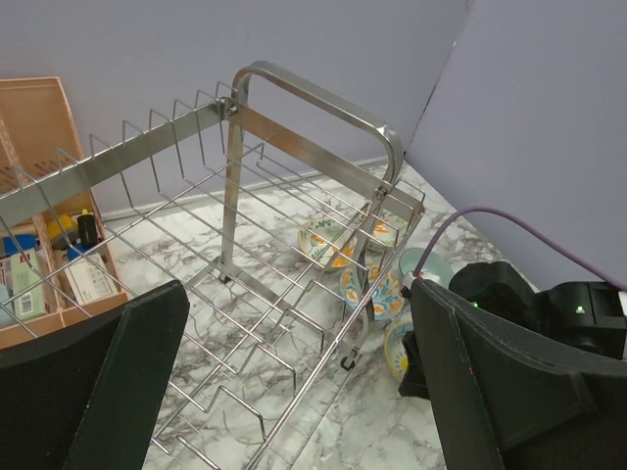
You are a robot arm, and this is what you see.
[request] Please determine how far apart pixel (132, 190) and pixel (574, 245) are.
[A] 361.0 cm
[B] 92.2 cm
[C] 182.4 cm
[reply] B
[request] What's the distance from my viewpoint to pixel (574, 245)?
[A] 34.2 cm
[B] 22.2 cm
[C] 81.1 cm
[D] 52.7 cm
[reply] C
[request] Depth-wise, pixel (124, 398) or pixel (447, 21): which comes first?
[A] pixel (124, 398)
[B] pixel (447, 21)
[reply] A
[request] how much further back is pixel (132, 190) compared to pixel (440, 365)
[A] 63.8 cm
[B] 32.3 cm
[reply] A
